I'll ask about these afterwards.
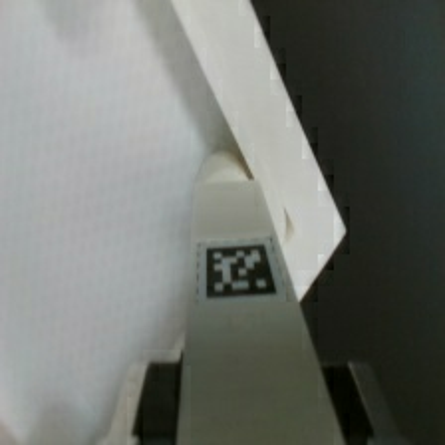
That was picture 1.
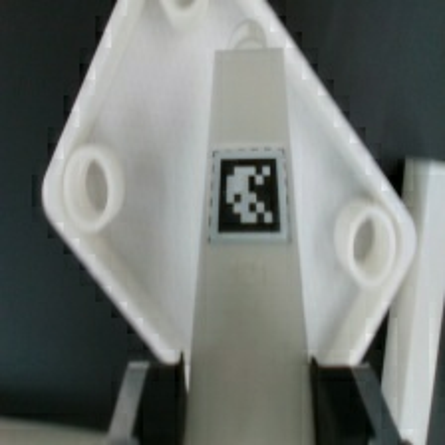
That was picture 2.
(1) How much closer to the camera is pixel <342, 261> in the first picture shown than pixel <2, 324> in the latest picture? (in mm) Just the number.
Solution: 47
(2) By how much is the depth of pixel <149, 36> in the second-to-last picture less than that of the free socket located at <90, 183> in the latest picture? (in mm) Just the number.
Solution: 71
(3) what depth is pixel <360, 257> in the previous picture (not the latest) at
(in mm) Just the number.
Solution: 199
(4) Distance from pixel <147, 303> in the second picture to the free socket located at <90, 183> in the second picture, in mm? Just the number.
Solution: 66
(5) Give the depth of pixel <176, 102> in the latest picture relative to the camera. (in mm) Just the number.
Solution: 232
